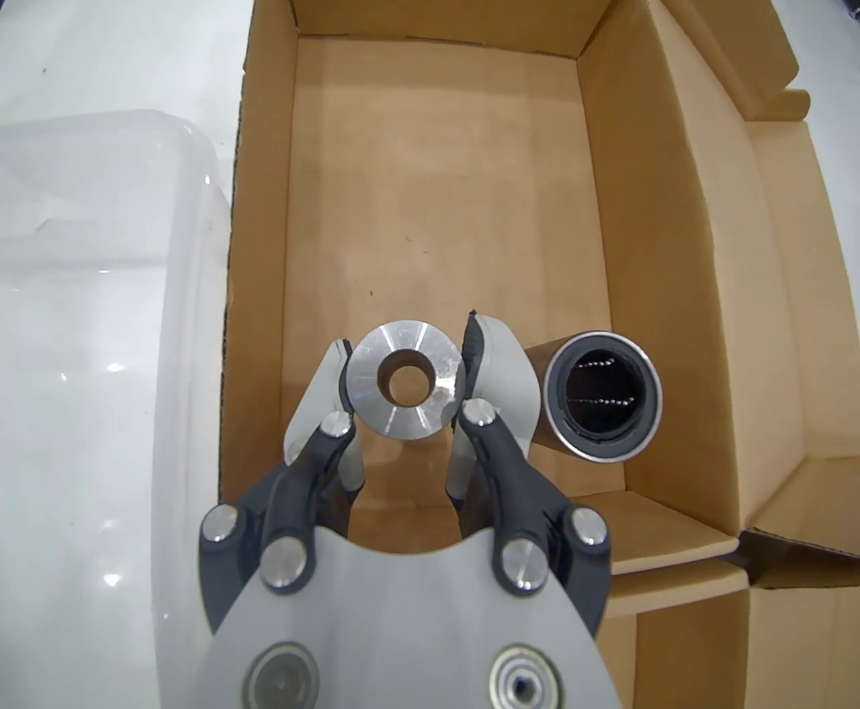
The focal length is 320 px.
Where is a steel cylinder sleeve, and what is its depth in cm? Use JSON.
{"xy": [601, 392], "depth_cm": 14.1}
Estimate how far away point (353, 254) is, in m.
0.192
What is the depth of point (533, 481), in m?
0.075
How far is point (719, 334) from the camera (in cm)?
13.8
